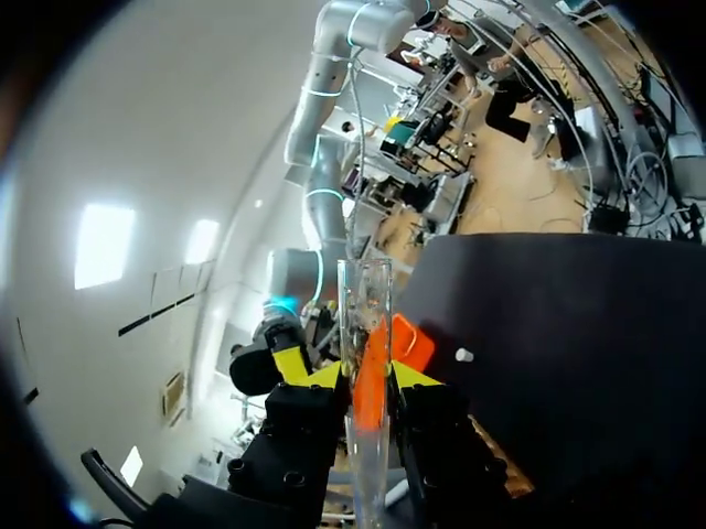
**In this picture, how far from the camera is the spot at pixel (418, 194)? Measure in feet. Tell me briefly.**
Somewhere near 7.0 feet.

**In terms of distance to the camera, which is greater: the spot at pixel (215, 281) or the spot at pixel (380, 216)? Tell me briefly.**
The spot at pixel (380, 216) is further.

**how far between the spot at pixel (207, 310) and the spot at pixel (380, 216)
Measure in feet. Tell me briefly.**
Looks like 13.5 feet.

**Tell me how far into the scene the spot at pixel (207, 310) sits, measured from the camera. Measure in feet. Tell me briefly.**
Somewhere near 11.3 feet.

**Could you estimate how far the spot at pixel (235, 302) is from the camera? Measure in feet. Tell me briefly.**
Estimated at 16.1 feet.

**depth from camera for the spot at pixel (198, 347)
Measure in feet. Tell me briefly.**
11.0 feet.

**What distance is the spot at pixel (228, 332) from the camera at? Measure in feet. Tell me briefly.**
Roughly 16.3 feet.

